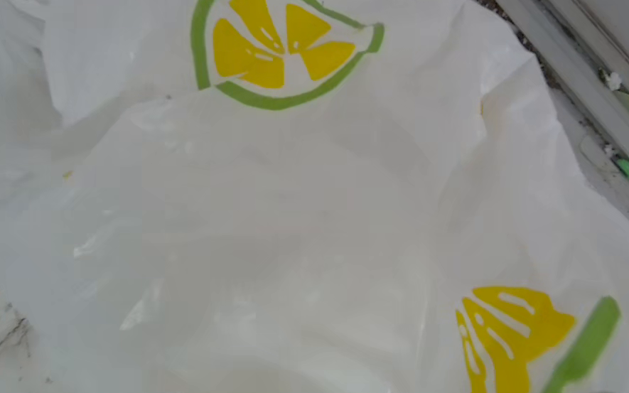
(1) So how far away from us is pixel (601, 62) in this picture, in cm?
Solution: Its depth is about 24.0 centimeters.
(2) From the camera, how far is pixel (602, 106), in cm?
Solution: About 22.7 centimeters.
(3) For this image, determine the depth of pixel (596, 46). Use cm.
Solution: 24.5 centimeters, roughly.
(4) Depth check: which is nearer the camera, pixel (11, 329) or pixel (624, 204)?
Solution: Pixel (624, 204) is the nearer one.
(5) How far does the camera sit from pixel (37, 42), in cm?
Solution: 23.4 centimeters.
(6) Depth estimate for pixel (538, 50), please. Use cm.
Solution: 23.8 centimeters, roughly.
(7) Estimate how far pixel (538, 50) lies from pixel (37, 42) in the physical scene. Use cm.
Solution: ~24.7 centimeters
